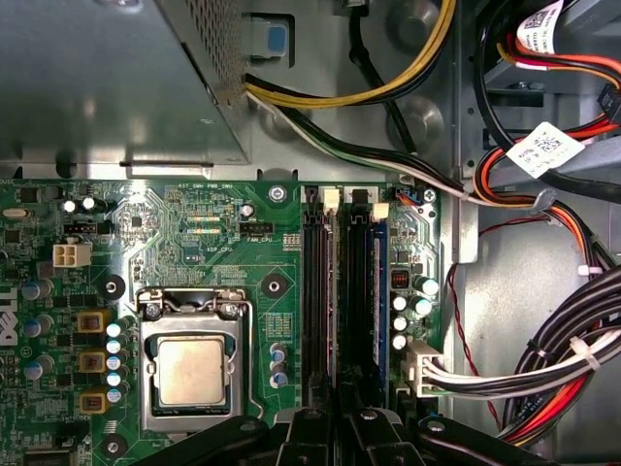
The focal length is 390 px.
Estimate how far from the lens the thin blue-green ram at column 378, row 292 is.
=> 6.5 inches
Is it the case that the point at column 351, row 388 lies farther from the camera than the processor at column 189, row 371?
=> No
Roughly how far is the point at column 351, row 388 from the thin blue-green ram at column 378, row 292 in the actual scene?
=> 1.8 inches
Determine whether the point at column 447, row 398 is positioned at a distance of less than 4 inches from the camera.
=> No
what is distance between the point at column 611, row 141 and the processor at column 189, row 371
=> 6.9 inches
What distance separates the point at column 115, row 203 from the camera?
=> 6.9 inches
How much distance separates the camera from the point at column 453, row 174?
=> 7.6 inches
